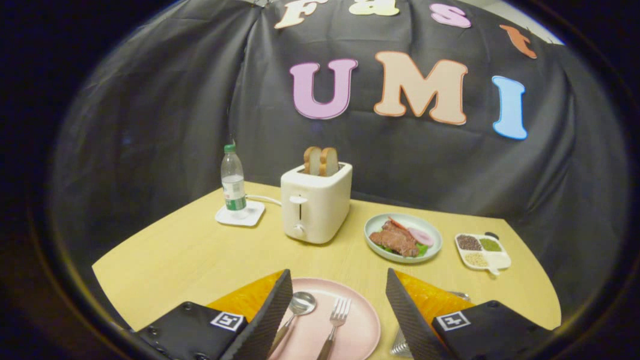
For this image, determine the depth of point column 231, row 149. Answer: about 49.4 cm
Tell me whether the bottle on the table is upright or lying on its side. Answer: The bottle is standing upright.
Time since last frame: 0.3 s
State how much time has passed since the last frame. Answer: 0.3 seconds have passed since the last frame.
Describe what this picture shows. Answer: A two-fingered gripper reaches over a light wooden table set with a white toaster holding bread, a bottle, a plate of food, a divided dish and a pink plate with cutlery, in front of a dark curtain decorated with colourful letters.
